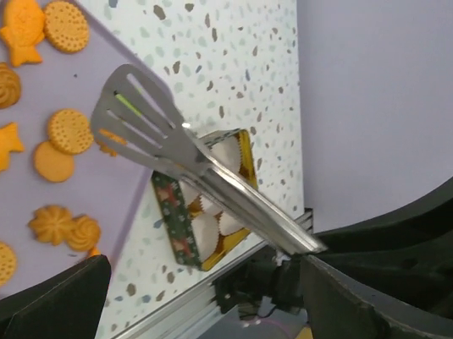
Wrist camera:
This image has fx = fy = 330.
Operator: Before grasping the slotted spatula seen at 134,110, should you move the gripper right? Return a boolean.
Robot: false
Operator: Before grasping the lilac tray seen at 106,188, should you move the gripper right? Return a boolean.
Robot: false
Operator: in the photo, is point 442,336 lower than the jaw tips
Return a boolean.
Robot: true
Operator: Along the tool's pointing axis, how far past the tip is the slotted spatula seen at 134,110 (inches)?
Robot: 4 in
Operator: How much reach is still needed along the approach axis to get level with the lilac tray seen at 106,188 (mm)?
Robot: 198 mm
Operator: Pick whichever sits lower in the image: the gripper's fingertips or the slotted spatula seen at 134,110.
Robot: the gripper's fingertips
